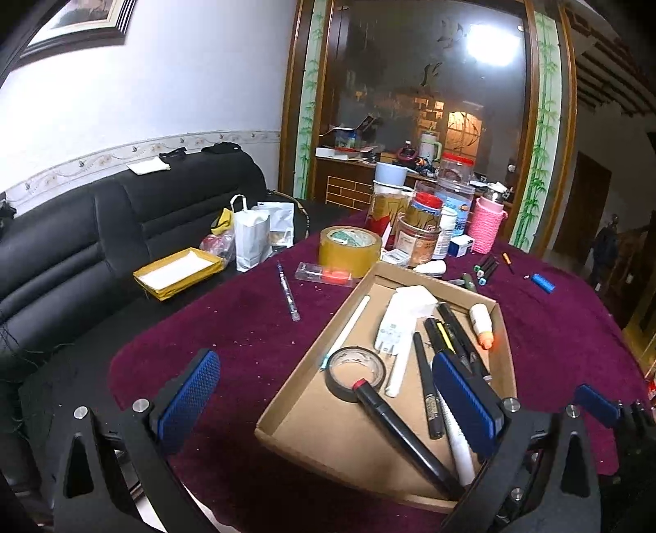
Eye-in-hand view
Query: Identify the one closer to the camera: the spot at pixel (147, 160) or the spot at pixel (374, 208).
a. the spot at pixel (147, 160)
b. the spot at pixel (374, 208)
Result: b
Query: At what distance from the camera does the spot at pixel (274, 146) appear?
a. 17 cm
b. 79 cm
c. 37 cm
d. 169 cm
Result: d
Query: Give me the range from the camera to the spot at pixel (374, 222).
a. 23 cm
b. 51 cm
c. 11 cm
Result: b
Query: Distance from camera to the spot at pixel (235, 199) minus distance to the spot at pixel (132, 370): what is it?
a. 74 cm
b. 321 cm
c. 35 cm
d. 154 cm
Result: a
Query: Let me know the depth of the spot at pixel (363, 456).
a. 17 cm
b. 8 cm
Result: a
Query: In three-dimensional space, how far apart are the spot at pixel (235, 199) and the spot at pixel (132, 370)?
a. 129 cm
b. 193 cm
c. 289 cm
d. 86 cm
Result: d
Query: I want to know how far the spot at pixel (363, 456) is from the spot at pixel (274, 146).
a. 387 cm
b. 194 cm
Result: b
